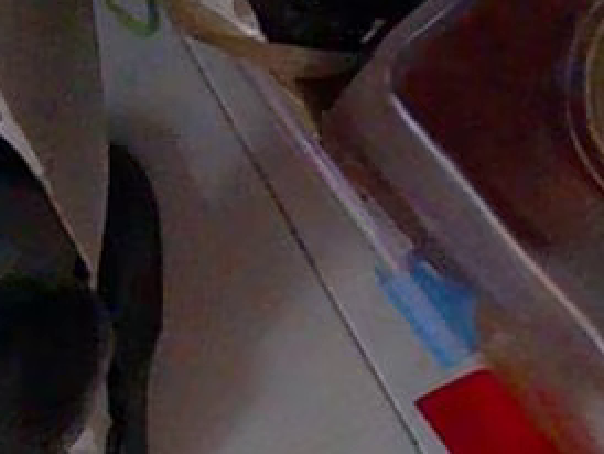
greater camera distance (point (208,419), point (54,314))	Point (208,419).
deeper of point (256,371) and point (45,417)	Point (256,371).
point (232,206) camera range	52.9 cm.
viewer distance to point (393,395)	52.1 cm.
